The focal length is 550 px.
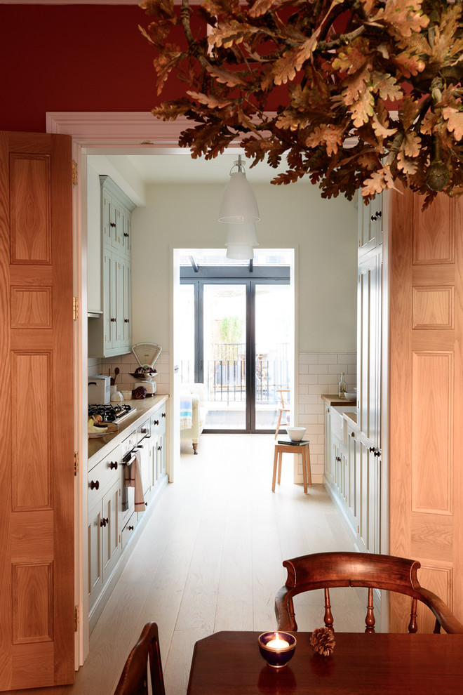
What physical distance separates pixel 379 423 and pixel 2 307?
1.92 meters

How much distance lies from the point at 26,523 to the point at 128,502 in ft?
5.24

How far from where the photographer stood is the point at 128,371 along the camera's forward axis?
610cm

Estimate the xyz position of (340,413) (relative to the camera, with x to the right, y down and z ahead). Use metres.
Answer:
(0.96, 0.58, 4.87)

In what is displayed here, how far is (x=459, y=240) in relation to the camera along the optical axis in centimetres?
236

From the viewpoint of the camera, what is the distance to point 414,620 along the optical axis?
5.60 feet

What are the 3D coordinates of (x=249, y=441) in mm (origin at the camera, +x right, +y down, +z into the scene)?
(268, 1412, 8273)

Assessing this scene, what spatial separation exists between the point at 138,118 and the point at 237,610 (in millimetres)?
2711

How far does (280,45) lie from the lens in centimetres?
79

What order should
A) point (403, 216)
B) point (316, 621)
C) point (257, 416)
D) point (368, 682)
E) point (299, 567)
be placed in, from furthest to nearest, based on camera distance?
point (257, 416) → point (316, 621) → point (403, 216) → point (299, 567) → point (368, 682)

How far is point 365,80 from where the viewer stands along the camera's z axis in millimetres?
687

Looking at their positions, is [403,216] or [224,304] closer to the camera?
[403,216]

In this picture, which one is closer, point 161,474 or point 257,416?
point 161,474

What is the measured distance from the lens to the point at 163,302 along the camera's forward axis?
20.1 ft

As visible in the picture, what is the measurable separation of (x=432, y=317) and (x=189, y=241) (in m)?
4.07

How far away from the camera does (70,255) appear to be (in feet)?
8.02

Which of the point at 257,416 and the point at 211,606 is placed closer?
the point at 211,606

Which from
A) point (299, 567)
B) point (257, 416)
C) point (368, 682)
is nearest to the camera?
point (368, 682)

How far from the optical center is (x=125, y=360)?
240 inches

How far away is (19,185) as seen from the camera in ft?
7.95

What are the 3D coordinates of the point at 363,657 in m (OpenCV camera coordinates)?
(0.32, 0.74, 1.33)

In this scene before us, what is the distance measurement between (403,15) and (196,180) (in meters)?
5.51

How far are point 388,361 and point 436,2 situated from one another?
73.7 inches
